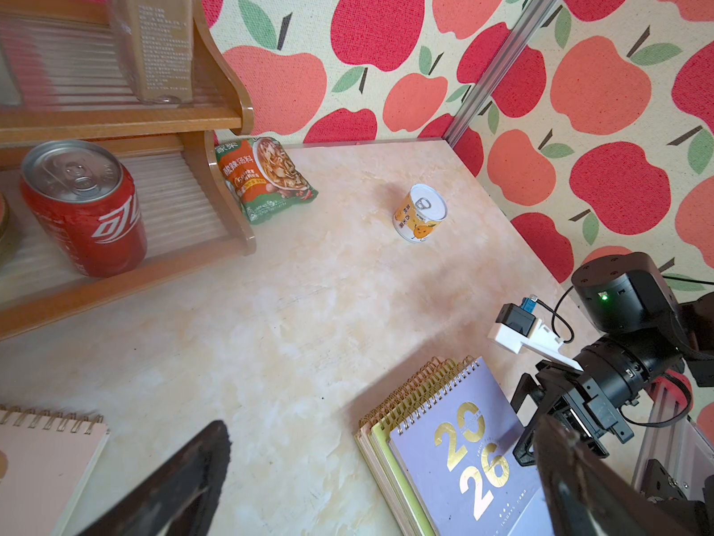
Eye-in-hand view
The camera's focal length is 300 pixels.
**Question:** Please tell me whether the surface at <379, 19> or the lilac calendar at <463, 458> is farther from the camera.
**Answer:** The surface at <379, 19>

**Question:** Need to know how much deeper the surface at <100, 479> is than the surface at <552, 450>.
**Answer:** Approximately 16.5 cm

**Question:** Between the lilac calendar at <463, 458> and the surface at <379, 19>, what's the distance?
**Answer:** Approximately 57.7 cm

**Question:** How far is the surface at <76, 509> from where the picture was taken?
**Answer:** Approximately 23.7 cm

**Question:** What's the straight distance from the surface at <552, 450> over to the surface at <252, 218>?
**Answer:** Approximately 38.6 cm

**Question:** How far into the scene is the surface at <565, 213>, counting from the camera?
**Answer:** Approximately 66.0 cm

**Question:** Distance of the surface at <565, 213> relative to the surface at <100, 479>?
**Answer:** Approximately 83.9 cm

